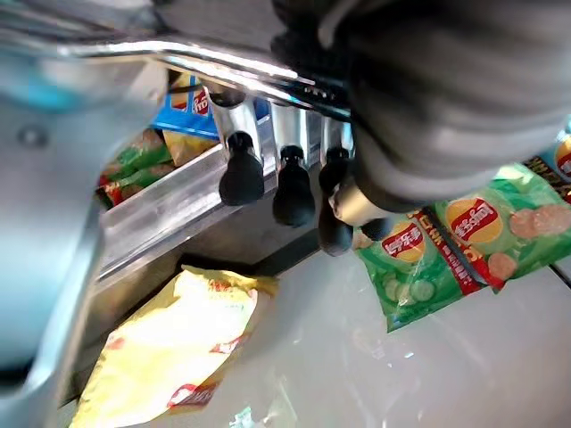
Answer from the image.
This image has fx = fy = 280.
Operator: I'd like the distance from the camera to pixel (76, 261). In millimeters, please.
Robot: Roughly 62 mm.
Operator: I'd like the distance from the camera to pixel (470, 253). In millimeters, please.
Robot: Roughly 391 mm.
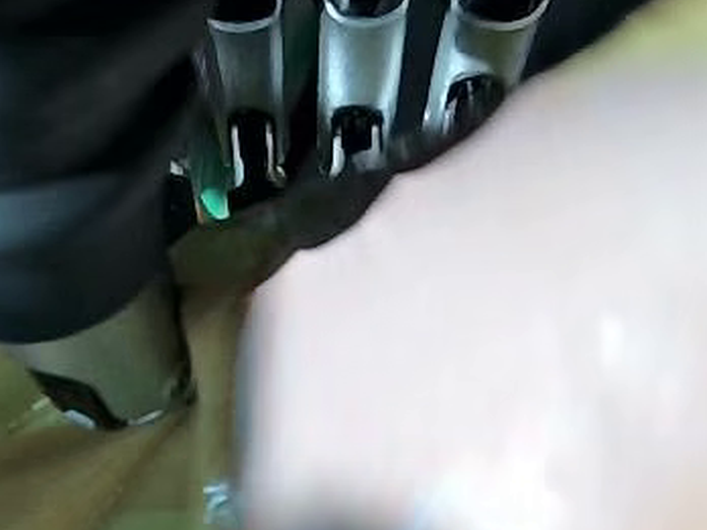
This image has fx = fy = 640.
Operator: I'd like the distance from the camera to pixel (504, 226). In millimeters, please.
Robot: Roughly 106 mm.
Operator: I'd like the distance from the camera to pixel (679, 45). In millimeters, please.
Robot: Roughly 113 mm.
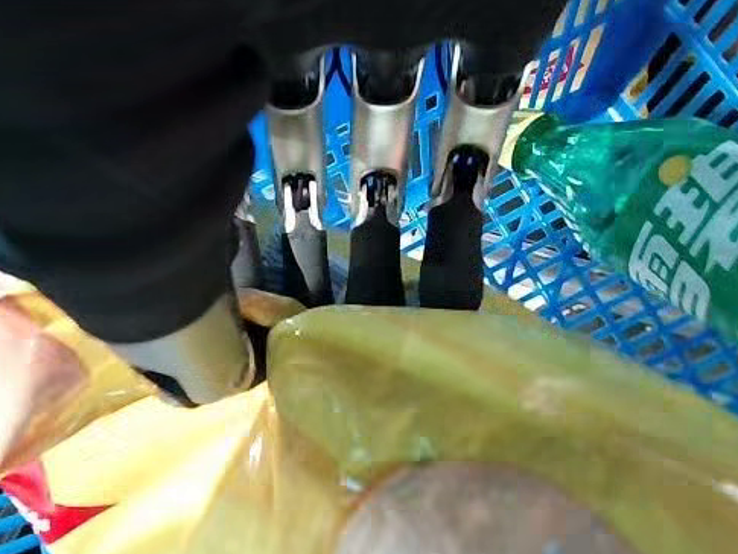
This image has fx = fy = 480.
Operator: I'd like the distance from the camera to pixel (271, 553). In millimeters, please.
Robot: Roughly 106 mm.
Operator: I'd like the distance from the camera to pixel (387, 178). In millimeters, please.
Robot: Roughly 131 mm.
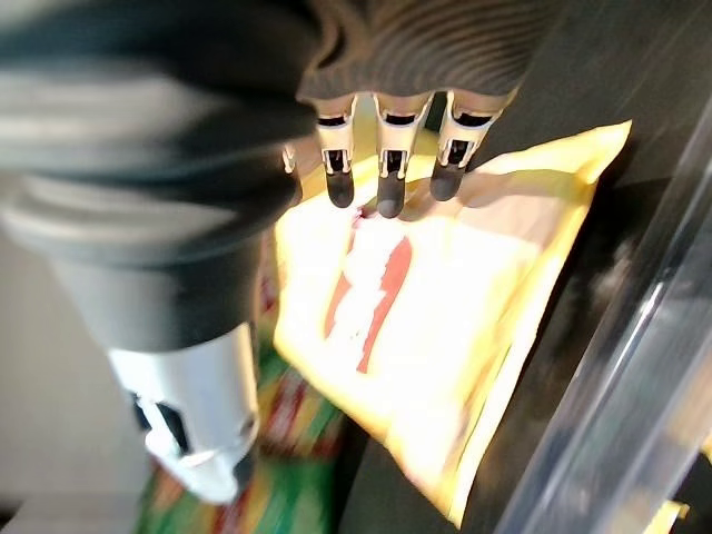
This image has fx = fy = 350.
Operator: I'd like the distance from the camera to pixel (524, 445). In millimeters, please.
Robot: Roughly 162 mm.
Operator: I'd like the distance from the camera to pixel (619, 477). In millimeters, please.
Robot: Roughly 125 mm.
